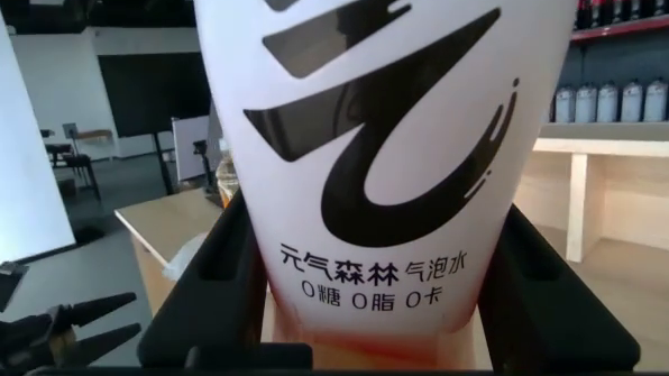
What's the camera depth reading for the bottle at pixel x=386, y=150? Give it in millimetres.
60
What's the camera depth reading for pixel x=661, y=85? Give it in millimetres.
1546
What's the camera depth reading for pixel x=373, y=272? Give it in millimetres.
73
What's the camera depth reading for pixel x=651, y=311? Give it in millimetres.
399
